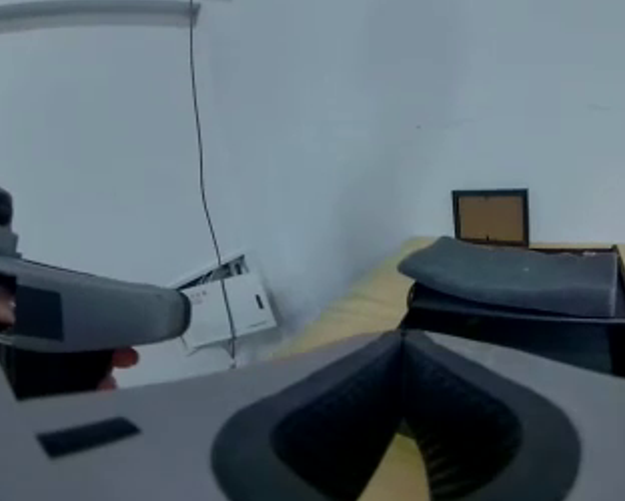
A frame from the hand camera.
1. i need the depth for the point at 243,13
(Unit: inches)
Somewhere near 30.5 in.
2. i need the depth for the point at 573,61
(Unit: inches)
Somewhere near 11.2 in.
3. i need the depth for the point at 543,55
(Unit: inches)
Somewhere near 12.4 in.
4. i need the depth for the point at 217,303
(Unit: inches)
Somewhere near 37.1 in.
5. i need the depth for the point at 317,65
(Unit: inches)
Somewhere near 25.7 in.
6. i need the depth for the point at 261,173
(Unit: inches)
Somewhere near 38.5 in.
